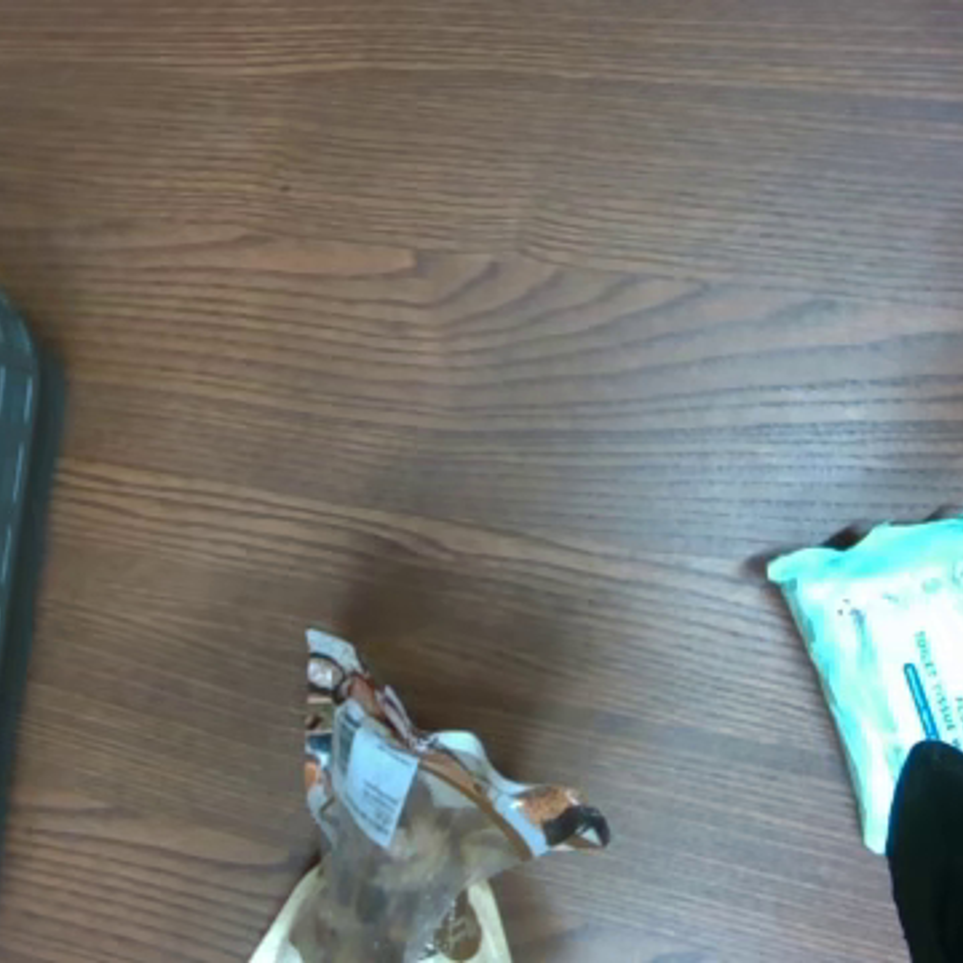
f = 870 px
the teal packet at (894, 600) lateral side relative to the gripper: right
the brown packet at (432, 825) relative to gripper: right by 0.4cm; down by 17.3cm; forward by 15.3cm
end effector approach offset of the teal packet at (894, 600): 20.3cm
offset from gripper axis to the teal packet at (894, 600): right by 17.8cm; down by 11.0cm
